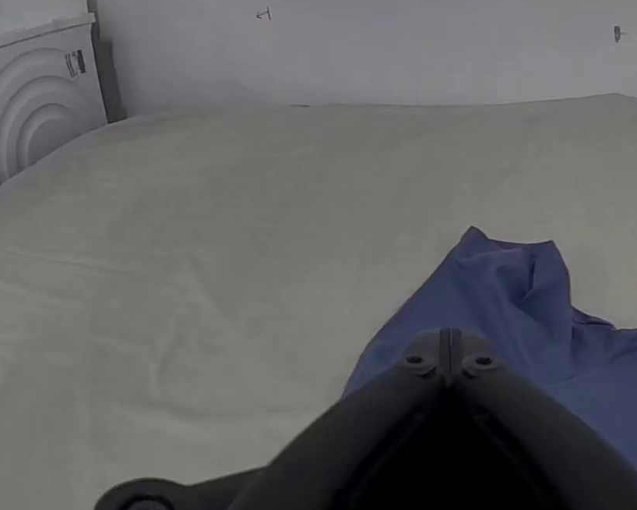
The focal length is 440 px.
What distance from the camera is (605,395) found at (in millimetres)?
292

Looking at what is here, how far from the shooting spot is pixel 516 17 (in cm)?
90.4

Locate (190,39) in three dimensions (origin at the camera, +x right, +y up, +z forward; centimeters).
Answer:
(-43.2, 62.9, 124.7)

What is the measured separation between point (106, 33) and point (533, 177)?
1466 millimetres

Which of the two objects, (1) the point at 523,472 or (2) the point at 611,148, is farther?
(2) the point at 611,148

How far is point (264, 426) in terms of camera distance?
0.352 m

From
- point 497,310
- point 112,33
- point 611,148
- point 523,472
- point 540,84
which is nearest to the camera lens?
point 523,472

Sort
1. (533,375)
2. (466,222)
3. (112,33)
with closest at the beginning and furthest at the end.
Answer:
1. (533,375)
2. (466,222)
3. (112,33)

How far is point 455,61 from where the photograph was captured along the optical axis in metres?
1.022

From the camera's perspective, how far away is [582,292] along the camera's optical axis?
15.38 inches

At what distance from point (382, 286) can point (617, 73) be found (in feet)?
3.112

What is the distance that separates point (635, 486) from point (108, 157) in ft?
3.546

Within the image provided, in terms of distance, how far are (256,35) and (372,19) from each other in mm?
352

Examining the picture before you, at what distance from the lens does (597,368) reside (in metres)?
0.313

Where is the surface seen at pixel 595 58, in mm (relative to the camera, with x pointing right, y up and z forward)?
(699, 486, 888)

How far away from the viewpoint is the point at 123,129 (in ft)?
3.748

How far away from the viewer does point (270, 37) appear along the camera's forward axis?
1158 millimetres

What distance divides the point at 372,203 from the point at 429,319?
26.3 cm

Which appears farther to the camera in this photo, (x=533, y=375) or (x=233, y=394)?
(x=233, y=394)

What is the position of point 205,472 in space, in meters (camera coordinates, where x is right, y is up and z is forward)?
(-0.095, -0.169, 0.323)

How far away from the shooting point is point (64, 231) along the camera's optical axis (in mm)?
680

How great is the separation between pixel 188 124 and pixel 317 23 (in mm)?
440

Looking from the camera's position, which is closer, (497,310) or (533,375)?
(533,375)
